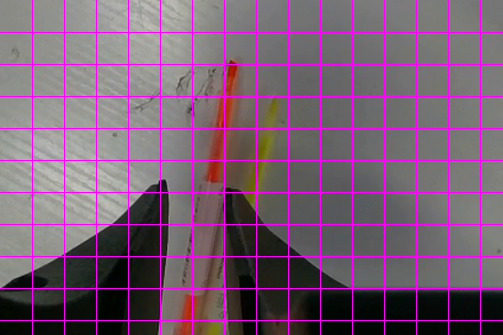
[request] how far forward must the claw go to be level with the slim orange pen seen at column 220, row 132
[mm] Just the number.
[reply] 40
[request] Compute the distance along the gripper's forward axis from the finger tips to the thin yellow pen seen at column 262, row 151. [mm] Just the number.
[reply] 36
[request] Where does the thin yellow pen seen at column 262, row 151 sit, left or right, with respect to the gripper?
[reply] right
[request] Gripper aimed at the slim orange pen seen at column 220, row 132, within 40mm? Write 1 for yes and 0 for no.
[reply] 1
